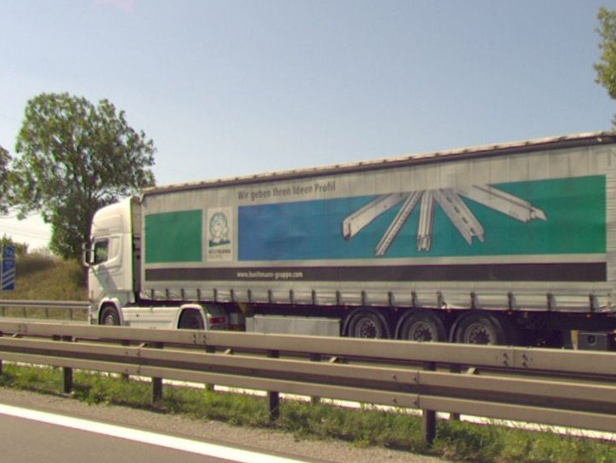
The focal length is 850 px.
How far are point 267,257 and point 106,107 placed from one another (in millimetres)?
28442

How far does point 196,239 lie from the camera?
21.0 meters

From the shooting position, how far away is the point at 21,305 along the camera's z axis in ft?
130

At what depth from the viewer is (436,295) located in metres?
15.7

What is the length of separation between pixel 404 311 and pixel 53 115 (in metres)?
33.0

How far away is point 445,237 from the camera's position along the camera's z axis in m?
15.7

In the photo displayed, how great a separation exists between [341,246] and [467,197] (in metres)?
3.19

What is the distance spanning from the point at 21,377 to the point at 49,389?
158cm

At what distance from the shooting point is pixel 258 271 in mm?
19329

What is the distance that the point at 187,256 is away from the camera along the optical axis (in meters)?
22.1

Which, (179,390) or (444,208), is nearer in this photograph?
(179,390)

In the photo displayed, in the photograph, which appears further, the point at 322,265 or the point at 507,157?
the point at 322,265

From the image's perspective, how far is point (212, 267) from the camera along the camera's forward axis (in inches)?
804

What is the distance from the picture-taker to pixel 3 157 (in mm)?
53678

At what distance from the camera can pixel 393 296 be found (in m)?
16.5

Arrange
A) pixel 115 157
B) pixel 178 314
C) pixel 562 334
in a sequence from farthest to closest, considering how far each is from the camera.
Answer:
1. pixel 115 157
2. pixel 178 314
3. pixel 562 334

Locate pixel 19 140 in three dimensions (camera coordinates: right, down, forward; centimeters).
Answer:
(-1476, -449, 4483)

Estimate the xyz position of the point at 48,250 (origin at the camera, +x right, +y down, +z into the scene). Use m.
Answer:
(-13.53, 1.01, 45.49)

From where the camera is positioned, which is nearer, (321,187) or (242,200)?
(321,187)

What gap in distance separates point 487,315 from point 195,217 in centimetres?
860

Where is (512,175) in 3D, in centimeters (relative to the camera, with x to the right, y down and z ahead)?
(359, -94, 1467)

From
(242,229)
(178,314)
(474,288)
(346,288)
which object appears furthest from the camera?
(178,314)

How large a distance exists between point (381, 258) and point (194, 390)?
6.71 metres
